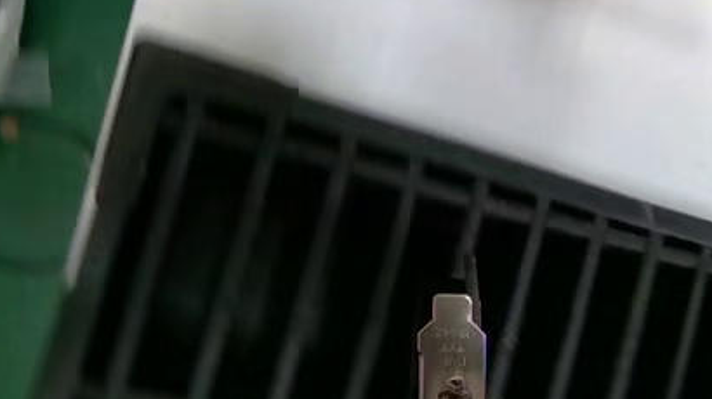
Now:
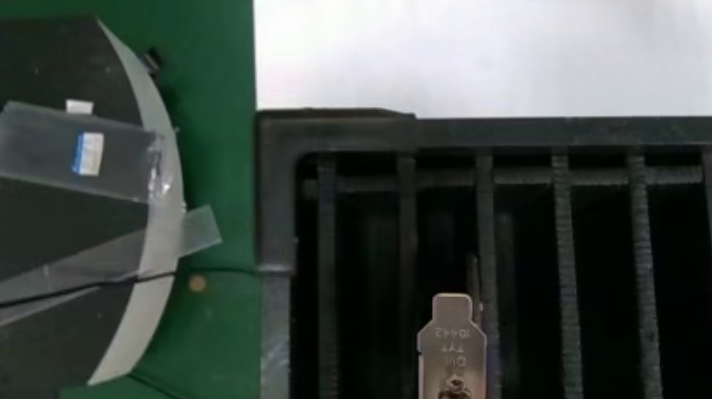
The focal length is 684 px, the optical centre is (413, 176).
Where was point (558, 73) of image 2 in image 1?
[441, 68]
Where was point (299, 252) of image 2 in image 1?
[142, 180]
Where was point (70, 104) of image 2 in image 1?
out of view
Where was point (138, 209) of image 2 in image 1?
out of view
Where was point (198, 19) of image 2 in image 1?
out of view
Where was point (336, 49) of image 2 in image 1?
out of view
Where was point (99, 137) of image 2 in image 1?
out of view
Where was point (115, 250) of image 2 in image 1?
out of view
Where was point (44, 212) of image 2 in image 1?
out of view
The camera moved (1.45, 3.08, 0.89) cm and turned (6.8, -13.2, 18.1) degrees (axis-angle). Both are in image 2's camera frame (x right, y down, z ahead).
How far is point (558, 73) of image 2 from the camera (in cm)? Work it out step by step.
Match in image 1: (441, 68)
Lens distortion: small
With the camera's turn undone = (441, 68) rotated by (-6.8, 13.2, -18.1) degrees = (576, 118)
Parallax in y = 118 − 73 = 45 px
Pixels from centre = 118 − 176 = -58 px
Depth = (focal length × move down − pixels from centre × move ahead) / parallax = (684 × 3.08 − (-58) × 0.89) / 45 = (2106.72 − (-51.62)) / 45 = 2158.34 / 45 = 48.0 cm
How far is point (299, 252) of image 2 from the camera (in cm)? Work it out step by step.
Match in image 1: (142, 180)
Lens distortion: small
With the camera's turn undone = (142, 180) rotated by (-6.8, 13.2, -18.1) degrees = (333, 314)
Parallax in y = 314 − 252 = 62 px
Pixels from centre = 314 − 176 = 138 px
Depth = (focal length × move down − pixels from centre × move ahead) / parallax = (684 × 3.08 − 138 × 0.89) / 62 = (2106.72 − 122.82) / 62 = 1983.9 / 62 = 32.0 cm
